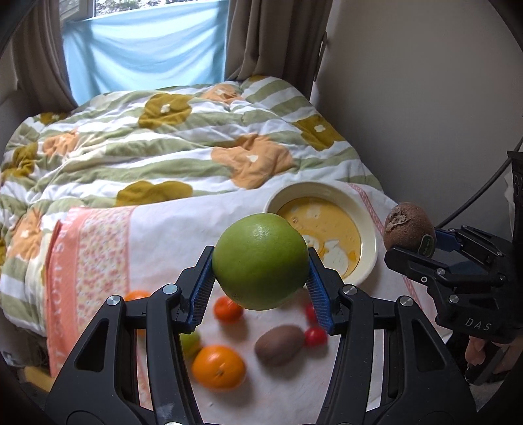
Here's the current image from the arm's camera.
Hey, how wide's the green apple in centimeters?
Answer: 4.7 cm
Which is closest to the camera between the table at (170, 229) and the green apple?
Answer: the green apple
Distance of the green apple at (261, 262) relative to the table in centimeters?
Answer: 25.2 cm
